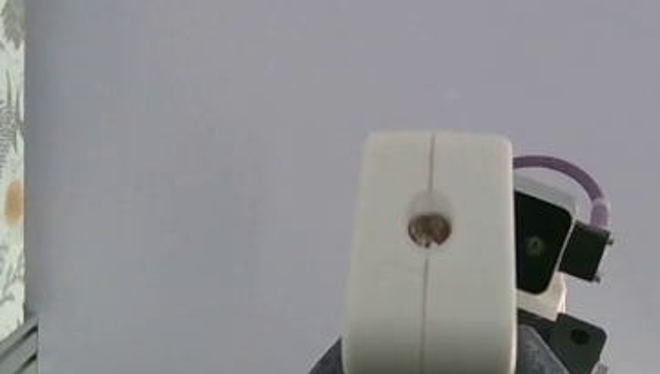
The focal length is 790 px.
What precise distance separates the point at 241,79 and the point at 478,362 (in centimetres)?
71.9

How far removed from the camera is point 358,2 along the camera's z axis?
77.4cm

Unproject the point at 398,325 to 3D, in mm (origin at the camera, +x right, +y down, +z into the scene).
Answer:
(8, 16, 91)

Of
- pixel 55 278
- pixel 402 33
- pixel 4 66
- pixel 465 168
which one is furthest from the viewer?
pixel 55 278

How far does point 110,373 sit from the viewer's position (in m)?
0.85

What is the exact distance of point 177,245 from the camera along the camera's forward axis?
0.82 meters

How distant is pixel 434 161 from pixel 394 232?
12mm

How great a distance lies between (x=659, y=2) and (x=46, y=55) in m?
0.59

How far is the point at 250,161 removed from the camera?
0.80 m

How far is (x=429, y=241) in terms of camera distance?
9.8 centimetres

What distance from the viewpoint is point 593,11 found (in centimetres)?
76.0

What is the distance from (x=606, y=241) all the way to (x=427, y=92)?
0.48 m

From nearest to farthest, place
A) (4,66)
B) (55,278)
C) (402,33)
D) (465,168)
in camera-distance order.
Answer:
1. (465,168)
2. (4,66)
3. (402,33)
4. (55,278)

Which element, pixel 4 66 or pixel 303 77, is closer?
pixel 4 66

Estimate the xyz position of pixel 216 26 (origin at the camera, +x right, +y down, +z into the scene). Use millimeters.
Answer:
(-104, -152, 784)

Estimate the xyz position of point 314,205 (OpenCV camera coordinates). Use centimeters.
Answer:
(-1.3, 1.9, 80.8)

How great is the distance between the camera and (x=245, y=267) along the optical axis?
2.697ft

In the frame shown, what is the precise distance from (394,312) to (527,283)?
0.25m

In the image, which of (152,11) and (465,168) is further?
(152,11)

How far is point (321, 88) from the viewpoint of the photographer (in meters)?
0.79

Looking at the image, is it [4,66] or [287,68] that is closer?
[4,66]

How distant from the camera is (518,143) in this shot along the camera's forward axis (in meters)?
0.79

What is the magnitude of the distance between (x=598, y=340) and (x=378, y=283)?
221mm
